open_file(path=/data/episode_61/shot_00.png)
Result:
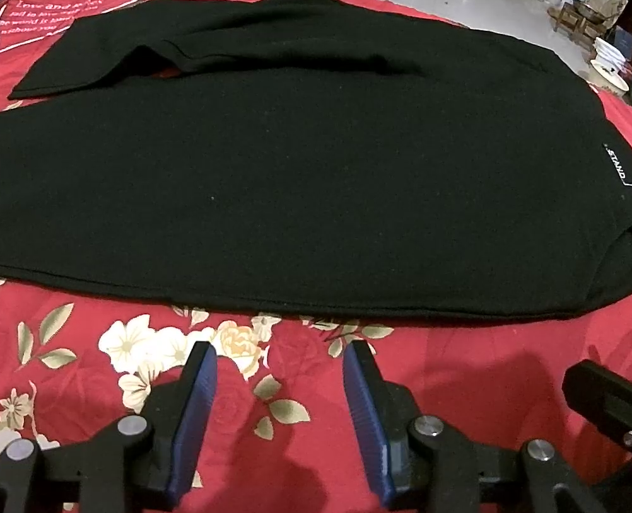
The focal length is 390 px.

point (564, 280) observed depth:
8 inches.
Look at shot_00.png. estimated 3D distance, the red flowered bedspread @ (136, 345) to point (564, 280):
9 inches.
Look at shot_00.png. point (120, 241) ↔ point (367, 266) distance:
5 inches.
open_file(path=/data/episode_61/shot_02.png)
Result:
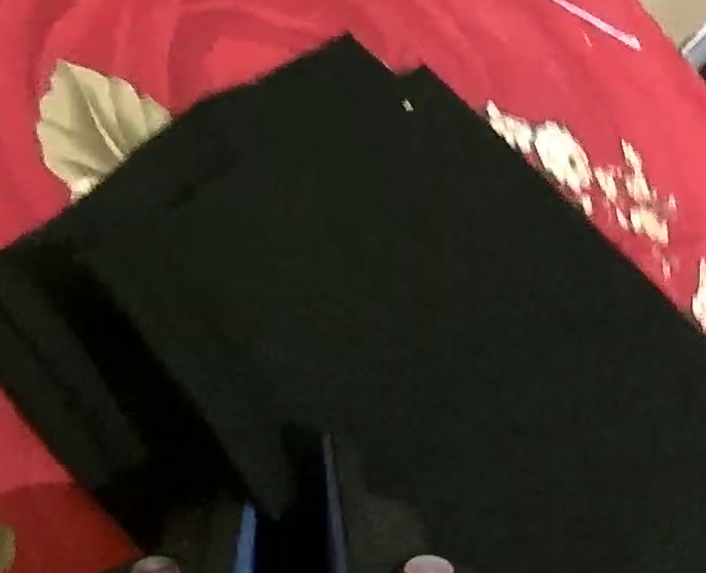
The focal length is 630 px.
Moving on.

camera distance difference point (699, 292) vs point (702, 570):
3 inches.
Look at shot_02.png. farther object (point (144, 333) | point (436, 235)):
Point (436, 235).
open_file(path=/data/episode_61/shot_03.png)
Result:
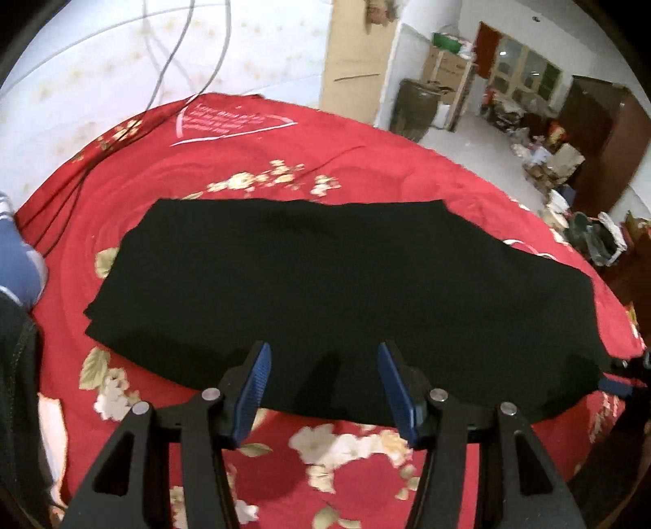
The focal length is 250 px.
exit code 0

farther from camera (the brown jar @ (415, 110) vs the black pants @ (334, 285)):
The brown jar.
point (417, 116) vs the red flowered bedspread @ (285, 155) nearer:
The red flowered bedspread @ (285, 155).
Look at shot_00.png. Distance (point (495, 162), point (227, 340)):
8 inches.
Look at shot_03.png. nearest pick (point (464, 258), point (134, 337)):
Point (134, 337).
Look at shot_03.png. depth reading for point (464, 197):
12 inches.
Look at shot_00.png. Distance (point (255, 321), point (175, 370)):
2 inches.
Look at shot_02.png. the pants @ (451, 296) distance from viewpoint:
7 inches.
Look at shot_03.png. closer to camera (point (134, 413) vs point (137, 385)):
Point (134, 413).
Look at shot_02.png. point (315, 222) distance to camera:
6 inches.
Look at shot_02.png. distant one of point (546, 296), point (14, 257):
Point (546, 296).
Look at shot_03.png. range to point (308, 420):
6 inches.
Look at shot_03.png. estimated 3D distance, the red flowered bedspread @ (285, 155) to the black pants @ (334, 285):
8 inches.
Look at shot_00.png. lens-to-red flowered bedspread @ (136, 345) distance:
7 inches.
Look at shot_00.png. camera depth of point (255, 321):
7 inches.
